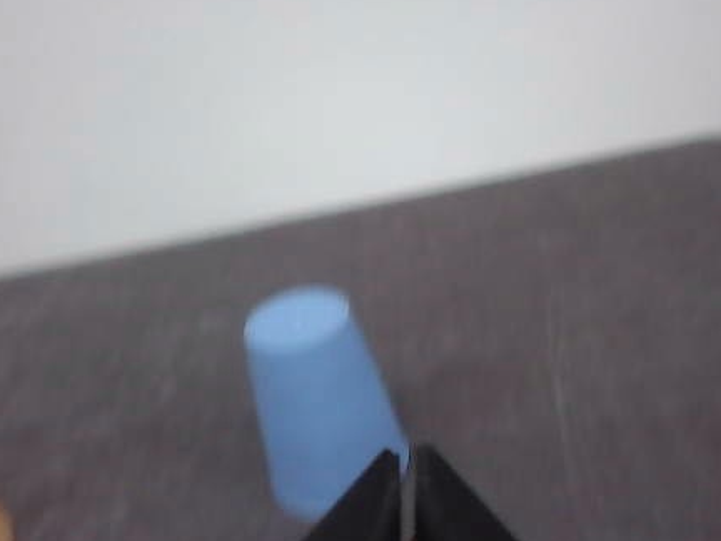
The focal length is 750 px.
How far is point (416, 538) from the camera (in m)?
0.110
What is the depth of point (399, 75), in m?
0.723
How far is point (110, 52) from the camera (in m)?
0.693
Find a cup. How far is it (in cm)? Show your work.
Pixel: (326, 413)
Edges: (259, 421), (378, 374)
Size in pixels = sqrt((378 - 259)**2 + (421 - 374)**2) = 128 px
Physical size ~ 6.8 cm
Depth = focal length * physical size / size in pixels = 750 * 6.8 / 128 = 39.8 cm
